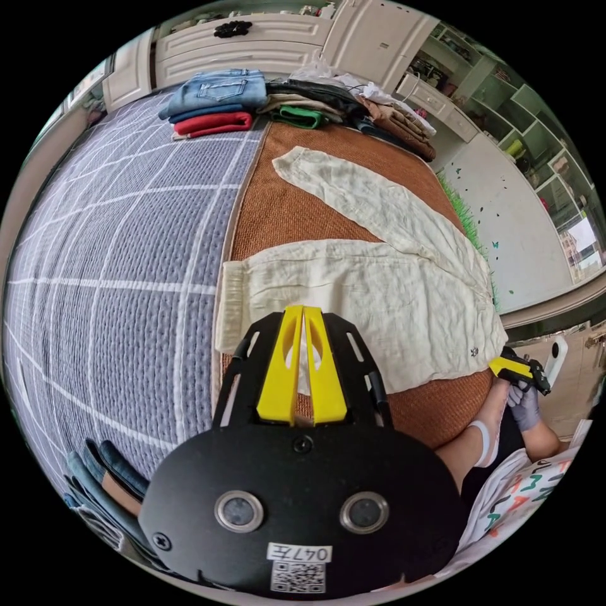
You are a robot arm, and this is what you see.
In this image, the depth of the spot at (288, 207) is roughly 13.9 inches.
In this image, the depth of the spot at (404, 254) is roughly 15.1 inches.
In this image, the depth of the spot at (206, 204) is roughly 12.2 inches.
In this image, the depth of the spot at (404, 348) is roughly 12.5 inches.
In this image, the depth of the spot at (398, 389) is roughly 11.4 inches.
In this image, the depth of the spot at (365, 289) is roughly 13.1 inches.
